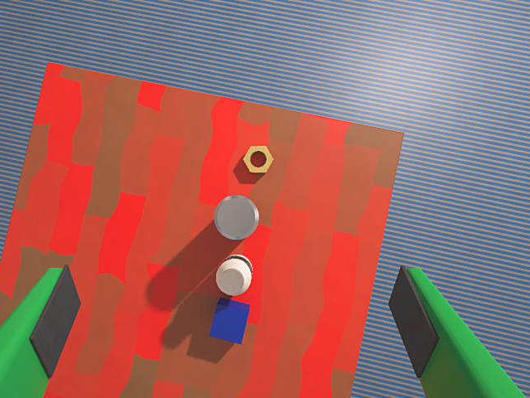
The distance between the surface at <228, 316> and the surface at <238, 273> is 4 inches.
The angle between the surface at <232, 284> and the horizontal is 0°.
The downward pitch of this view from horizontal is 87°.
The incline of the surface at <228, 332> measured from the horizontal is 0°.
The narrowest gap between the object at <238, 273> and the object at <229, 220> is 1 inch.
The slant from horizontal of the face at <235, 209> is 0°.
